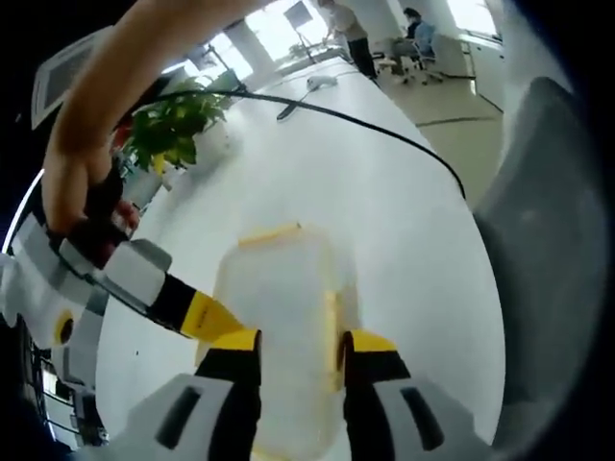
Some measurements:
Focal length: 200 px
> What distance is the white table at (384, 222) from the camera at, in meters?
0.215 m from the camera.
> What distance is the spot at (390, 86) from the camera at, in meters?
2.092 m from the camera.
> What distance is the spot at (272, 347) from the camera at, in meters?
0.191 m from the camera.
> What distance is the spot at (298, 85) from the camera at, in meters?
0.783 m from the camera.
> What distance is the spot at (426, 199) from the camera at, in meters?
0.204 m from the camera.
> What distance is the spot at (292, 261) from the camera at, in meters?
0.241 m from the camera.
